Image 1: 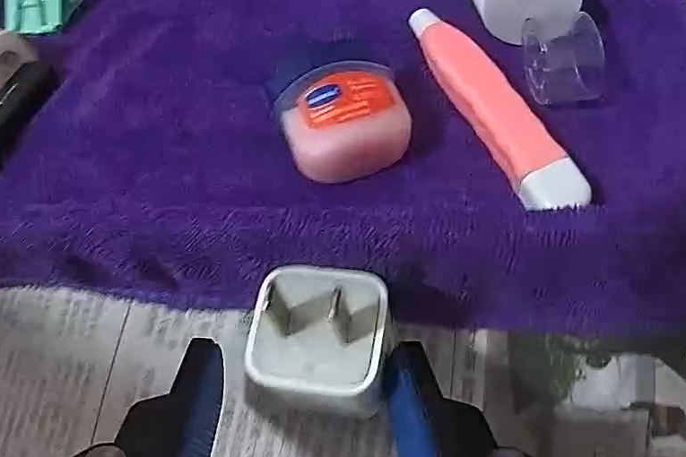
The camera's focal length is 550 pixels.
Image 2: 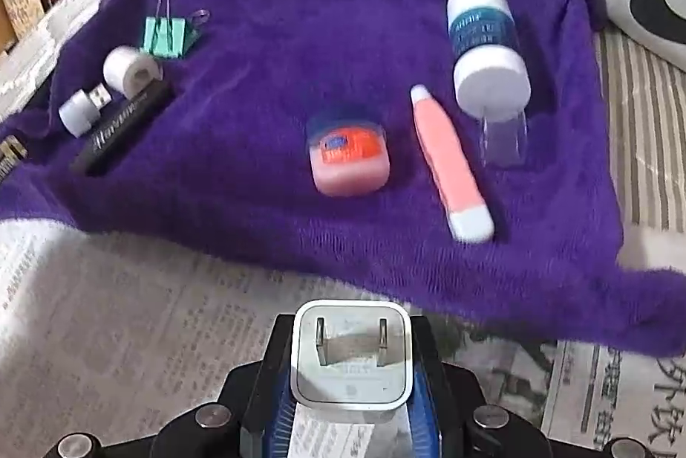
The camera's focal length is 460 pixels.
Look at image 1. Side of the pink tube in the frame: right.
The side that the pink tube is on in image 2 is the right.
